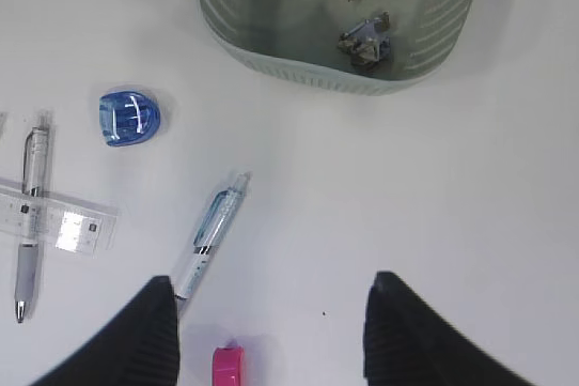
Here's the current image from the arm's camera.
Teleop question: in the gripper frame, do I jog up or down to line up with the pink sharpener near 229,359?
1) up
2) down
2
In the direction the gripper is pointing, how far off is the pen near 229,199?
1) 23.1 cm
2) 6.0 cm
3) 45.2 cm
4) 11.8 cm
1
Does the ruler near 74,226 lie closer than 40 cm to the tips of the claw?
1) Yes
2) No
1
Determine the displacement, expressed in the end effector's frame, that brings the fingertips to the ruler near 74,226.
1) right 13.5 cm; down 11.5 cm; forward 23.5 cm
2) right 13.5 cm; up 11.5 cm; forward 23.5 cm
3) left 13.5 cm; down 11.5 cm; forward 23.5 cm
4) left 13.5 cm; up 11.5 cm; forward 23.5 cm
3
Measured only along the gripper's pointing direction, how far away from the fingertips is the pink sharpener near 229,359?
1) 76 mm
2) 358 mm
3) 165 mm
3
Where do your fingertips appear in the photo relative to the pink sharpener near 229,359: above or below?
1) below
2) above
2
